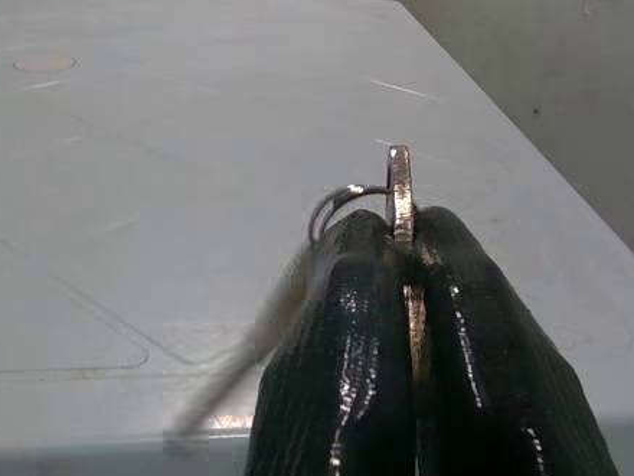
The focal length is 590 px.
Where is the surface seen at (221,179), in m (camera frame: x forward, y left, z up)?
(0.347, 0.057, 0.035)

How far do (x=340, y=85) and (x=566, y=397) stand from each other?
1.527 feet

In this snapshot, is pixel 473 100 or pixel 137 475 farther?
pixel 473 100

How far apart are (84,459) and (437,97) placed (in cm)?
39.9

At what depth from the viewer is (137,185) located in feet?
1.110

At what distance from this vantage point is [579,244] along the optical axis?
0.303 meters

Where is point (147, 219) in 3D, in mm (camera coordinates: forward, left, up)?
(307, 87, 10)

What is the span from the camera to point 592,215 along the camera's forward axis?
32.9cm

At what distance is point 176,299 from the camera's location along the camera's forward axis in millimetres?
253

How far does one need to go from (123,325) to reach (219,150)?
0.170 meters

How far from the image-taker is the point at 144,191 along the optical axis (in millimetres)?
332

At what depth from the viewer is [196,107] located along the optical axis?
0.443m

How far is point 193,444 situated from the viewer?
194 mm

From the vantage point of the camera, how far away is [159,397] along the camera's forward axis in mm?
209

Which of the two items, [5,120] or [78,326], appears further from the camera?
[5,120]

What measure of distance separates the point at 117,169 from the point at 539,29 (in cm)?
55.3

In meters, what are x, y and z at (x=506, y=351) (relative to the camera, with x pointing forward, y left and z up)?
(0.064, -0.021, -0.012)

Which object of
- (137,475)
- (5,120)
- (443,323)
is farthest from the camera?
(5,120)

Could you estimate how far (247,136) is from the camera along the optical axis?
0.404 m

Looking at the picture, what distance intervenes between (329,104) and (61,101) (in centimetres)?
20.2

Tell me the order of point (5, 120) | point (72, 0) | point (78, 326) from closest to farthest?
1. point (78, 326)
2. point (5, 120)
3. point (72, 0)

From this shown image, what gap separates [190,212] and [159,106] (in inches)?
6.43
